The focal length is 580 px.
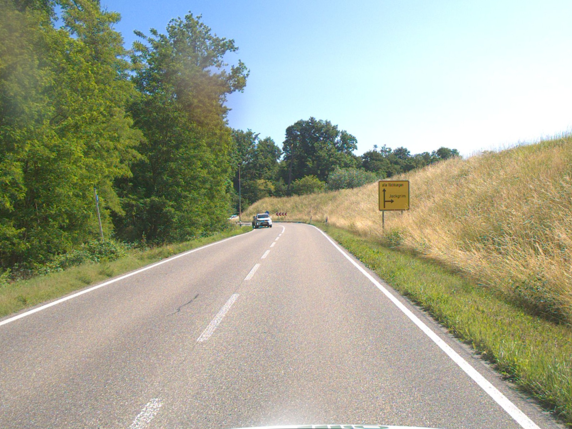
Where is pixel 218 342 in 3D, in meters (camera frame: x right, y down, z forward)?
(-0.77, 1.40, 6.68)

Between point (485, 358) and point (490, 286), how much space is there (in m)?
5.76

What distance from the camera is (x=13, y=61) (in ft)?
57.0

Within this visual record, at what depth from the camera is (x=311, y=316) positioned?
27.3ft

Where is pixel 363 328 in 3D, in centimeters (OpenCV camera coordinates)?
(101, 141, 749)

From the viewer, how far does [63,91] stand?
2136 cm

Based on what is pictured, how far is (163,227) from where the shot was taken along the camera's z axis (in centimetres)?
3493

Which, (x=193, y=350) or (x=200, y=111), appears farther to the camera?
(x=200, y=111)

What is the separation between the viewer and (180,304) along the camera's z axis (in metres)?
9.48

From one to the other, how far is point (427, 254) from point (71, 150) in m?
11.0

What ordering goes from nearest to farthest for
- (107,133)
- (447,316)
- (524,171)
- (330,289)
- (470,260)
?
(447,316)
(330,289)
(470,260)
(524,171)
(107,133)

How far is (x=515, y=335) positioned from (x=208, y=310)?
438 cm

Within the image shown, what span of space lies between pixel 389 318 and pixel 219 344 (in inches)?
108

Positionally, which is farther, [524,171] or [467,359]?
[524,171]

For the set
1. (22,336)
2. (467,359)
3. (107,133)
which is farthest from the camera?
(107,133)

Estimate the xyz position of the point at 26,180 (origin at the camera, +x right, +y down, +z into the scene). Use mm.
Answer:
(-7838, -973, 17872)

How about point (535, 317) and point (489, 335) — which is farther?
point (535, 317)

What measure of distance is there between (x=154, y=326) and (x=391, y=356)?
10.7ft

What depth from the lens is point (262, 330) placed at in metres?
7.42

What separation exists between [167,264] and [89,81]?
7962 mm

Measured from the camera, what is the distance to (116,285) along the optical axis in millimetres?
11896

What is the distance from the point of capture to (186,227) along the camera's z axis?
1367 inches

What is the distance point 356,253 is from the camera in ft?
65.6
